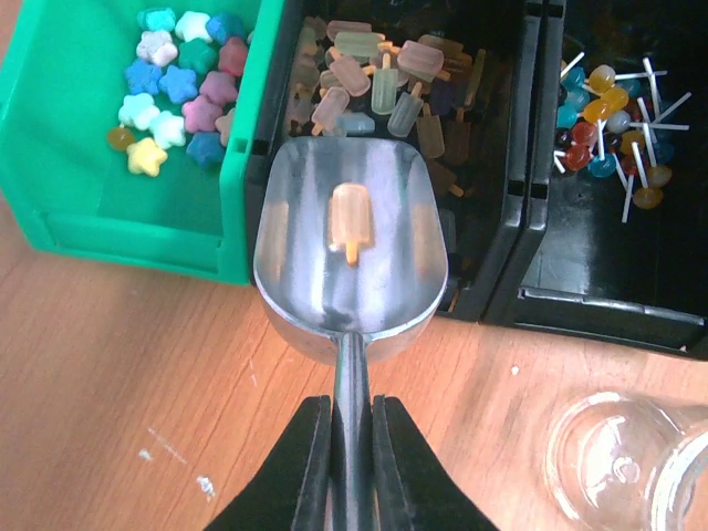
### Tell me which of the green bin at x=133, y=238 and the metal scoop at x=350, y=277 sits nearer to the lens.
metal scoop

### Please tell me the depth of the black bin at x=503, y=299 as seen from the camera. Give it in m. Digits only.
0.206

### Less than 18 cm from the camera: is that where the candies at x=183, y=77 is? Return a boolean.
false

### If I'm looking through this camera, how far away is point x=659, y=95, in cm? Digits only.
26.1

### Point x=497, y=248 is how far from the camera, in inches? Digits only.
7.4

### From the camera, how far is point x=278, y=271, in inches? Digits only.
5.2

